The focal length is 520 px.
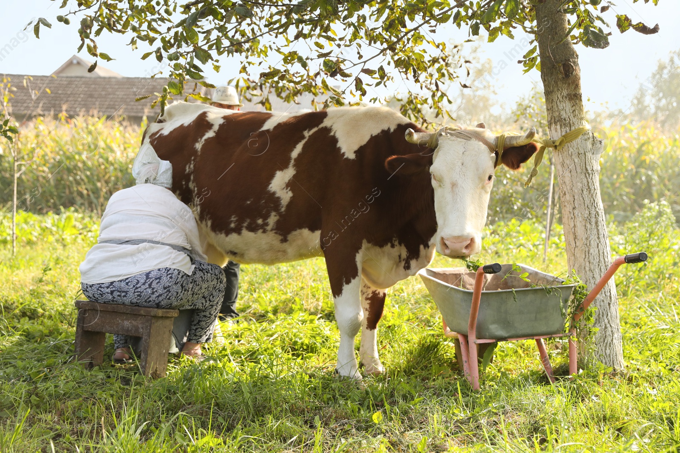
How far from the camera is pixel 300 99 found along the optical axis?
74.8 feet

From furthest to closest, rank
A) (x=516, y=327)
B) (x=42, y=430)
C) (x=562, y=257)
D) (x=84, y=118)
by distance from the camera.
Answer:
1. (x=84, y=118)
2. (x=562, y=257)
3. (x=516, y=327)
4. (x=42, y=430)

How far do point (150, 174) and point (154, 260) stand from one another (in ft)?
3.17

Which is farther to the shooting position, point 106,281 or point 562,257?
point 562,257

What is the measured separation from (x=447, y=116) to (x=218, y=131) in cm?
198

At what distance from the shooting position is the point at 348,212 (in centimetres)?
355

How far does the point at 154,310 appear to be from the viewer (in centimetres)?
326

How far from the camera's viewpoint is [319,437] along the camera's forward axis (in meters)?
2.52

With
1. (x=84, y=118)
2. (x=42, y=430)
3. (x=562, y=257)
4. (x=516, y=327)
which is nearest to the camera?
(x=42, y=430)

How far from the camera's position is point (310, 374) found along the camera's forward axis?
3.57 m

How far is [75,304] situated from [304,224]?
5.37ft

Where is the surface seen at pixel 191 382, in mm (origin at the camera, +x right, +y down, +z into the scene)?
(-923, 970, 3213)

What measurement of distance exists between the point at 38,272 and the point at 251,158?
3.75m

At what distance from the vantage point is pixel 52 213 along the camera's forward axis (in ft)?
32.5

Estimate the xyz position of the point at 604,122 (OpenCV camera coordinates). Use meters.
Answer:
(7.31, -2.87, 14.29)

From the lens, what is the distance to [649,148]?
12422 mm

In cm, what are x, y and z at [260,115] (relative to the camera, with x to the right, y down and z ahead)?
(-68, -95, 441)

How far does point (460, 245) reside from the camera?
2.97 metres

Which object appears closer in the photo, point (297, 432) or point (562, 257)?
point (297, 432)

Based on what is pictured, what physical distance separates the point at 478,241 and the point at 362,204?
0.89 metres

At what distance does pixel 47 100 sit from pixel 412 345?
2431 centimetres

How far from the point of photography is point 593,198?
3.57 metres
